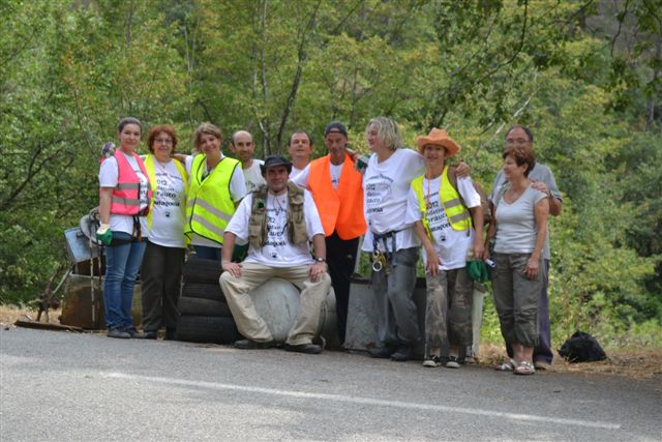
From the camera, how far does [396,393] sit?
7996 millimetres

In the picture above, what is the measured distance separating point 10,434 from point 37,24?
21773 mm

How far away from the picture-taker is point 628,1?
36.8ft

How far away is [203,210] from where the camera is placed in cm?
1128

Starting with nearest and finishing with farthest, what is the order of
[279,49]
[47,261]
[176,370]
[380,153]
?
[176,370] → [380,153] → [47,261] → [279,49]

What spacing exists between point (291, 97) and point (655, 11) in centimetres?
2127

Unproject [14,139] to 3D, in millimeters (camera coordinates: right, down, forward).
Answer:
(-7039, -1820, 25938)

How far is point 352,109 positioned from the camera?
31.7 meters

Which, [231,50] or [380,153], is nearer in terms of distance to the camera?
[380,153]

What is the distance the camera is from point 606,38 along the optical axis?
40.4 ft

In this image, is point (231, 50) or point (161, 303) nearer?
point (161, 303)

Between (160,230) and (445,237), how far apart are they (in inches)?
120

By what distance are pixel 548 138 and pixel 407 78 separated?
928 cm

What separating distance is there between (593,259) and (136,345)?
3027cm

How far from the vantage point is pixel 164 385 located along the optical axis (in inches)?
317

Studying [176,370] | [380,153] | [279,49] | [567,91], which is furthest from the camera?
[567,91]

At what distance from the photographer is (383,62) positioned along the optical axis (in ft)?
101

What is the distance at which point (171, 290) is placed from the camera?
38.2ft

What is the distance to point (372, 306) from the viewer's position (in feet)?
35.4

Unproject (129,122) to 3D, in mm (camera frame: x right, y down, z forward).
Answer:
(-1974, -964, 11422)

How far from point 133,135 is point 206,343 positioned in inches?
85.7

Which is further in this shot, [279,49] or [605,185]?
[605,185]

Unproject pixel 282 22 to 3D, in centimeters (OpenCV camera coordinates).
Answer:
(-131, -542, 3178)
